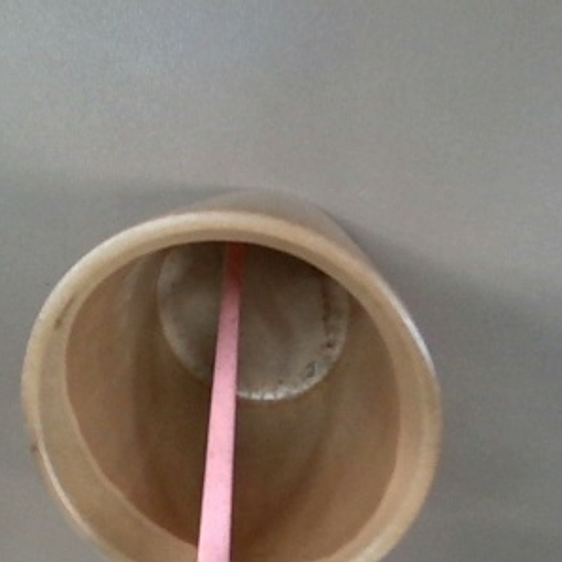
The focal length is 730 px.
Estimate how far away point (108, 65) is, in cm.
24.2
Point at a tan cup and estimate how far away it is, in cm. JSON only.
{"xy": [338, 427], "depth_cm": 21.6}
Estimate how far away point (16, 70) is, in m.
0.24
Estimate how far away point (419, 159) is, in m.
0.25
